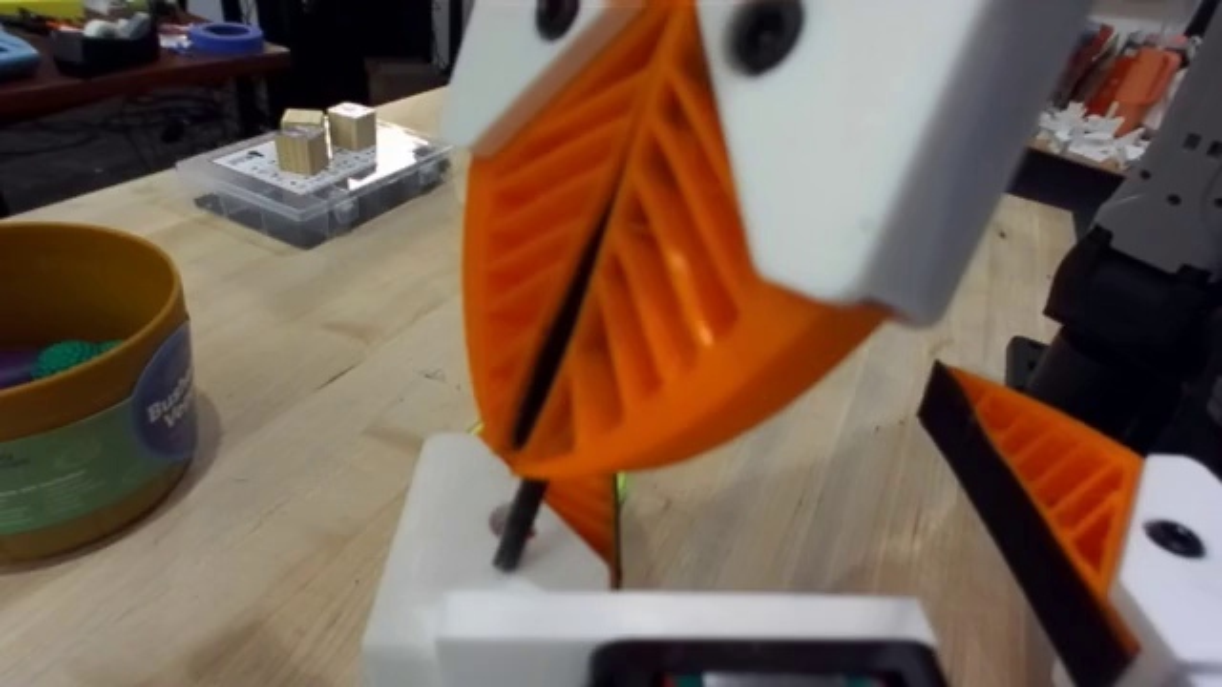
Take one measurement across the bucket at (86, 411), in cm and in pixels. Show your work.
Actual size ≈ 14.6 cm
Opposite edges: (98, 228), (98, 539)
Size in the image = 539 - 228 = 311 px
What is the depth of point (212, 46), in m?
1.480
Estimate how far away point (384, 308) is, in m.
0.482
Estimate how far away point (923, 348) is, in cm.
53.6
